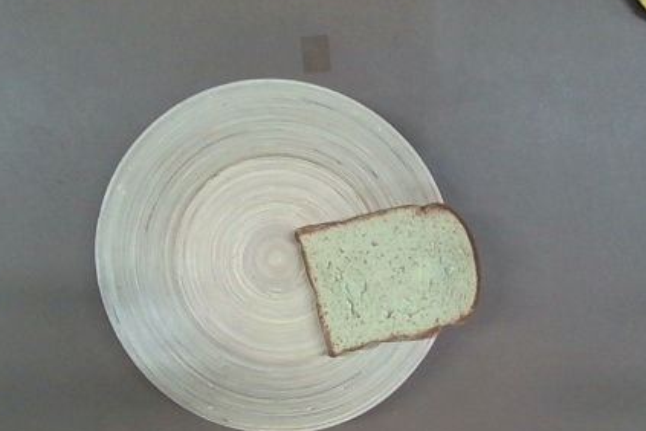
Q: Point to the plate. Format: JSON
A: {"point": [196, 269]}
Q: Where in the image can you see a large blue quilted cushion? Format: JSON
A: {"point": null}
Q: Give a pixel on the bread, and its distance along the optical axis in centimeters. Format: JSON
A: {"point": [393, 278], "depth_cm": 49.3}
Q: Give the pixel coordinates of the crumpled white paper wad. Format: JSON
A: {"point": null}
